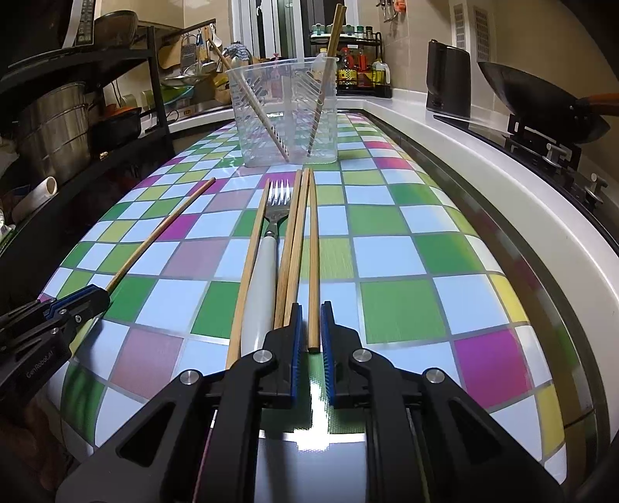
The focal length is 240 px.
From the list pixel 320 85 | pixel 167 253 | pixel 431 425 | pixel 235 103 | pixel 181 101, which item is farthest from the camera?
pixel 181 101

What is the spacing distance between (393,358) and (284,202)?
17.7 cm

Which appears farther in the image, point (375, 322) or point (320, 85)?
point (320, 85)

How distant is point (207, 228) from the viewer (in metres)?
0.212

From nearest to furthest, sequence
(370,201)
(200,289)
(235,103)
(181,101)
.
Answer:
1. (200,289)
2. (370,201)
3. (235,103)
4. (181,101)

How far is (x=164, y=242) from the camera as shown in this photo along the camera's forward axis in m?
0.200

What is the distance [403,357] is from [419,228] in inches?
4.77

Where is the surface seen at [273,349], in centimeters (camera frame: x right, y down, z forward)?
(-1.4, 3.7, 8.6)

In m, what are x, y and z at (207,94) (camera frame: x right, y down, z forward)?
(-0.628, -0.989, 1.133)

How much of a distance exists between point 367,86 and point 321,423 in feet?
4.569

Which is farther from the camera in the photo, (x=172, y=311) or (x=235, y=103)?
(x=235, y=103)

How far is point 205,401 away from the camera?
0.062 metres

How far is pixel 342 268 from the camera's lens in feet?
0.530

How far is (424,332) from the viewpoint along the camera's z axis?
0.383 feet

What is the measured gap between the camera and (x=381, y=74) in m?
0.899

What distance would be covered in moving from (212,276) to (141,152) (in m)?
1.053

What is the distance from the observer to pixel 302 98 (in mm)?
271

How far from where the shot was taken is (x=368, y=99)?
81.2 centimetres

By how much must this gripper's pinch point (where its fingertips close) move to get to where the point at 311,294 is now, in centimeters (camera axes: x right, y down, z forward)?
(0.0, -1.1, 1.4)

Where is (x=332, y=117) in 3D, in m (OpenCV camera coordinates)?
(0.032, -0.186, 0.286)

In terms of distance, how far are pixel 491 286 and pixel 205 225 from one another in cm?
25.2

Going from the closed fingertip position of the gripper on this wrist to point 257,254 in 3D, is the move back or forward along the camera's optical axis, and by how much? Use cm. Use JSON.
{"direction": "forward", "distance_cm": 3.8}

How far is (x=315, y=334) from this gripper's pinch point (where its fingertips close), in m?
0.011

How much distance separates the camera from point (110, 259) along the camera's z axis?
185 millimetres

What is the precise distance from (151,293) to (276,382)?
0.450ft

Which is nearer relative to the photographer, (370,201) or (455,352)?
(455,352)

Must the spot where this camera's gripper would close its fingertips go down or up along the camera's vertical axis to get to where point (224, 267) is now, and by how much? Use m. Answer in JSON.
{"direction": "up", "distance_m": 0.026}
